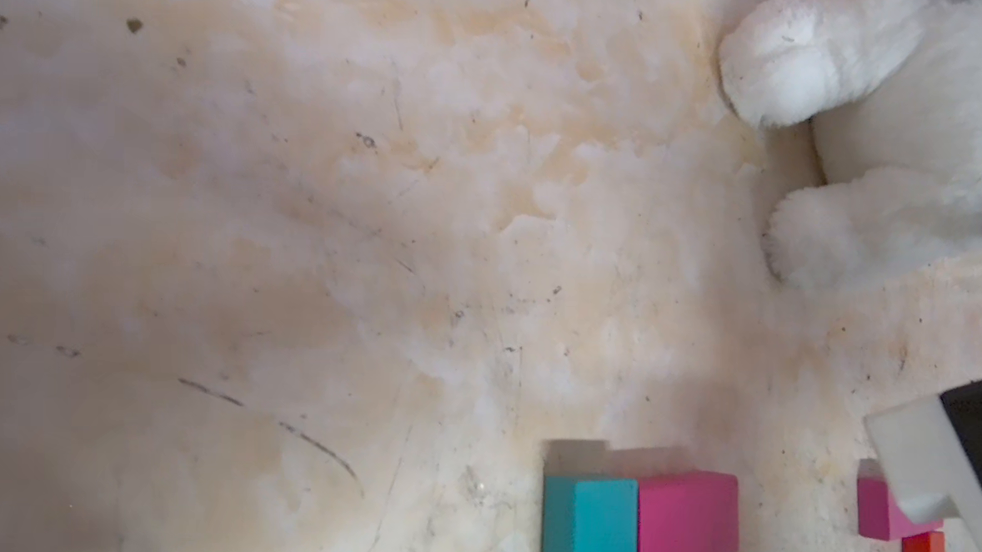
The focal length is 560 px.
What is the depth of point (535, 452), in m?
0.18
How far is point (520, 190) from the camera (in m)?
0.18
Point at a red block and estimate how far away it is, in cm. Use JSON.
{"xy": [924, 549], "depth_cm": 33.9}
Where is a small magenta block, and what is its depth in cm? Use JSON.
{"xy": [684, 504], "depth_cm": 19.8}
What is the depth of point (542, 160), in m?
0.19
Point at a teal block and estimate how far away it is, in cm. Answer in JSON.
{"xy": [590, 508], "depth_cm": 17.1}
